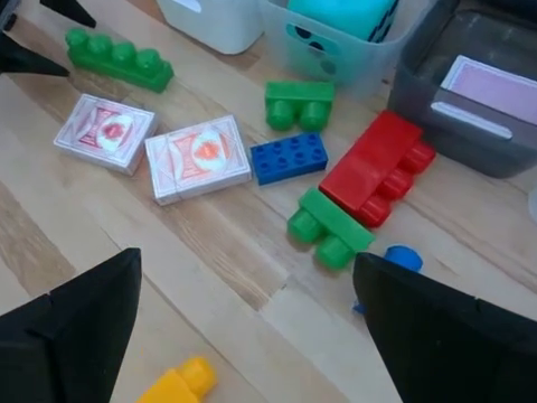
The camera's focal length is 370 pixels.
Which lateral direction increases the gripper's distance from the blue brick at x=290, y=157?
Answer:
left
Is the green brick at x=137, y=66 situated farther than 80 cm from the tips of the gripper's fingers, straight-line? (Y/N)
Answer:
N
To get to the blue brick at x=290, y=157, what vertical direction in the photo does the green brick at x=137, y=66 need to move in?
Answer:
down
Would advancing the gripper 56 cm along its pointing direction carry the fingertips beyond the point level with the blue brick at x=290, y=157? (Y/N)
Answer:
Y
